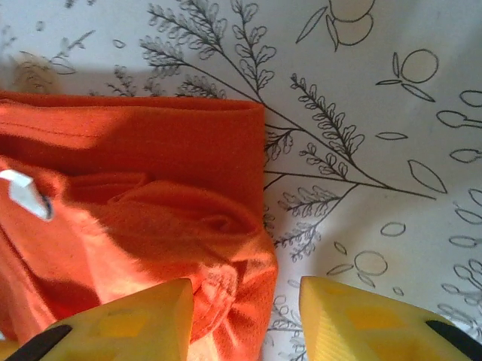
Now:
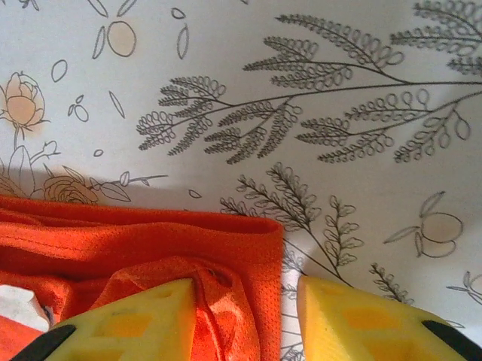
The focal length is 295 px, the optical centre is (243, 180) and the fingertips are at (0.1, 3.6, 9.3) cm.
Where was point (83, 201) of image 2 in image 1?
[44, 85]
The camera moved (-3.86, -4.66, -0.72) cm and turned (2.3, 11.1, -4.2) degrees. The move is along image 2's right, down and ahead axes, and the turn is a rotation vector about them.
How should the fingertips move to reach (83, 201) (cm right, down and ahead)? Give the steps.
Match in image 1: (44, 85)
Lens distortion: small
With the camera's turn undone = (44, 85) rotated by (-2.3, -11.1, 4.2) degrees = (-40, 64)
Parallax in y = 64 - 201 = -137 px
Pixels from centre = 64 - 180 = -116 px
Depth = (focal length × move down - pixels from centre × move ahead) / parallax = (295 × (-4.66) - (-116) × (-0.72)) / (-137) = (-1374.7 - 83.52) / (-137) = -1458.22 / (-137) = 10.6 cm
Right of the camera = (x - centre x) × depth / focal length = (83 - 243) × 10.6 / 295 = -5.7 cm
Down from the camera = (y - centre y) × depth / focal length = (201 - 180) × 10.6 / 295 = 0.8 cm
From the fingertips = (right, down, depth) - fingertips = (-5.7, 0.8, 10.6) - (0.1, 3.6, 9.3) = (-5.8, -2.8, 1.3) cm
Is that point where the fingertips would close? no
